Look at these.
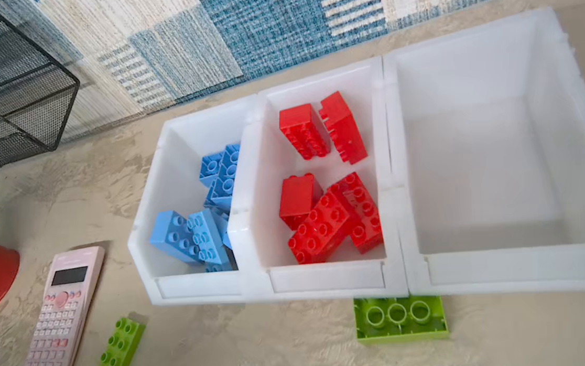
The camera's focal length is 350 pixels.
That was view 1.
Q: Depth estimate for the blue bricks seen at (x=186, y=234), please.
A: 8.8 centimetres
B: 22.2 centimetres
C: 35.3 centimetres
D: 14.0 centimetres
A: C
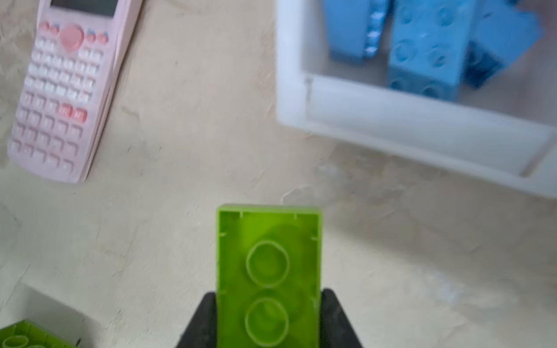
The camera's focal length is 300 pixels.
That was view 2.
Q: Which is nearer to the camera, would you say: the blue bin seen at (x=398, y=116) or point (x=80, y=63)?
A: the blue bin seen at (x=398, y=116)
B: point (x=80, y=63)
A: A
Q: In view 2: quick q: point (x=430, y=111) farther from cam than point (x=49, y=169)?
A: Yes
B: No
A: B
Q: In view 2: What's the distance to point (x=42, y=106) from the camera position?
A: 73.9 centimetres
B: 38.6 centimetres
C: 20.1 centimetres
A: C
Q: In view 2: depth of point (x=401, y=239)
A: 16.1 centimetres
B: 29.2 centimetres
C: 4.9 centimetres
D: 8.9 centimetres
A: A
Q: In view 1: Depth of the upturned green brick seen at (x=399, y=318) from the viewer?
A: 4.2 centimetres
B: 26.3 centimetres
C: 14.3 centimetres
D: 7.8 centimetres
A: B
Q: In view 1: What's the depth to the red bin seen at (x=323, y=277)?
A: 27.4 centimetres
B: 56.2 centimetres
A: A
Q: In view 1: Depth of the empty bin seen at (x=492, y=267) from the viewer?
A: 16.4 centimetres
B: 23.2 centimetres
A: B
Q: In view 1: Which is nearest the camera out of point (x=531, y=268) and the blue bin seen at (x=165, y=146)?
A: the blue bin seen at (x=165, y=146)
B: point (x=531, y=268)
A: B
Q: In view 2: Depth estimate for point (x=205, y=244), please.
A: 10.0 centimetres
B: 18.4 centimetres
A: B
